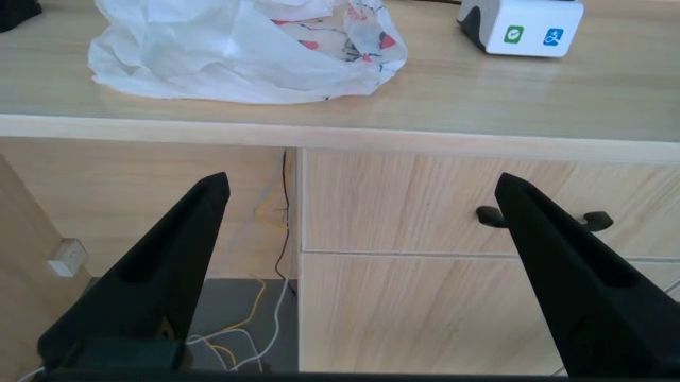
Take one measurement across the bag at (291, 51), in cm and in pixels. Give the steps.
True span ≈ 27.1 cm
Edge pixels: (88, 51), (407, 51)
Span in the image = 407 − 88 = 319 px
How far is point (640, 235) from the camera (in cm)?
31.4
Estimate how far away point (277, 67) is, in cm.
21.2
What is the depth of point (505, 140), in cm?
25.8
